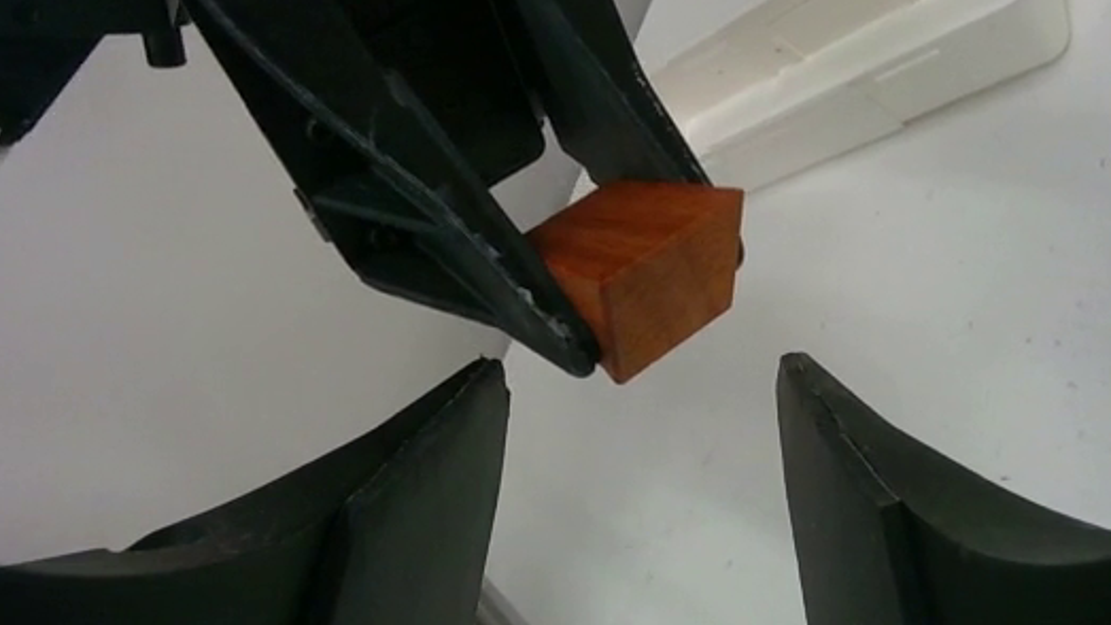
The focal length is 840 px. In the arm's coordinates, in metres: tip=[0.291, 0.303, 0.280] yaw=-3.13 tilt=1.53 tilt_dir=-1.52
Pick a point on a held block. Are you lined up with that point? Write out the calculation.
Held block: pixel (653, 266)
Going straight down, the gripper lands at: (641, 373)
Gap right in the image ≈ 0.016 m
Gap up in the image ≈ 0.010 m
Image right, in the arm's axes = (cos(yaw), sin(yaw)) = (cos(-3.13), sin(-3.13)) = (-1.000, -0.012)
Image up, in the arm's axes = (-sin(yaw), cos(yaw)) = (0.012, -1.000)
Move = gap right * image right + gap up * image up = 0.016 * (-1.000, -0.012) + 0.010 * (0.012, -1.000) = (-0.016, -0.010) m
New position = tip + move = (0.291, 0.303) + (-0.016, -0.010) = (0.275, 0.293) m
Length of the move = sqrt((-0.016)^2 + (-0.010)^2) = 0.019 m
Lined up (within 0.02 m)? 0.019 < 0.02, so yes
